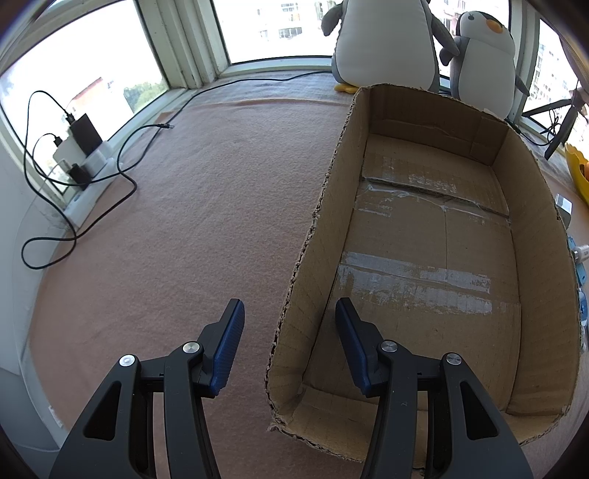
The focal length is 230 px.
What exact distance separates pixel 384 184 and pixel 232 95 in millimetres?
339

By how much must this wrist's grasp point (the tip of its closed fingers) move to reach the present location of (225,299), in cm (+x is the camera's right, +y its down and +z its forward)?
(-4.4, 0.2, 1.8)

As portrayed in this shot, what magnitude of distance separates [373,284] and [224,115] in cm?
31.4

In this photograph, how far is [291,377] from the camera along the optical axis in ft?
0.292

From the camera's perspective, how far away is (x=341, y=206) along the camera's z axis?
132mm

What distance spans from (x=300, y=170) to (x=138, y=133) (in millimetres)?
363

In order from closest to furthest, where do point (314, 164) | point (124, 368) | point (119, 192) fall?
point (124, 368)
point (314, 164)
point (119, 192)

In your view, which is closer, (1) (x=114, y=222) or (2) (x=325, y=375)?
(2) (x=325, y=375)

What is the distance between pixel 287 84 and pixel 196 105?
17.9 centimetres

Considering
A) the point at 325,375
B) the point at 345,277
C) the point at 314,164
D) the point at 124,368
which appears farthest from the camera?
the point at 314,164

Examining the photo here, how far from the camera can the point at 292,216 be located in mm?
176

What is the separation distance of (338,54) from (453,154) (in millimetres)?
233

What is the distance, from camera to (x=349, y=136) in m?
0.138

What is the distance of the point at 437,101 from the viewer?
154 mm

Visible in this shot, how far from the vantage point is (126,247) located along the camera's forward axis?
188 millimetres

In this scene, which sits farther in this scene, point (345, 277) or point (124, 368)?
point (345, 277)

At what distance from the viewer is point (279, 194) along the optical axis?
0.190 meters

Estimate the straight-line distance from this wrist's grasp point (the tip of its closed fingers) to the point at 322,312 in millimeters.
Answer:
19

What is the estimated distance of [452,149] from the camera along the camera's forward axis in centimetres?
18.4

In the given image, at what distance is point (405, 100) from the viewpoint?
170 mm

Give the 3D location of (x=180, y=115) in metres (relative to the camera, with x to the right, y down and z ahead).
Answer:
(-0.205, -0.243, 0.337)

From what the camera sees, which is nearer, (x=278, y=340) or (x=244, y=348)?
(x=278, y=340)

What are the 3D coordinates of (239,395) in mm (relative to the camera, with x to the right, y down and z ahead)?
(-31, 90, 114)

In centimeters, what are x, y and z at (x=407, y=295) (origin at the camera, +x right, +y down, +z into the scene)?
(7.2, 3.1, 12.6)

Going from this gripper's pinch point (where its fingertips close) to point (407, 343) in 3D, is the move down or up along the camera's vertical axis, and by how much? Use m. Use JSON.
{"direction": "down", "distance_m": 0.022}

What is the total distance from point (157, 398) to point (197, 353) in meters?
0.101

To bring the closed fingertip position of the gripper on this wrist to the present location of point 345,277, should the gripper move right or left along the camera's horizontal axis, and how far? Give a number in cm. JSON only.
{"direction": "right", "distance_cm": 3.5}
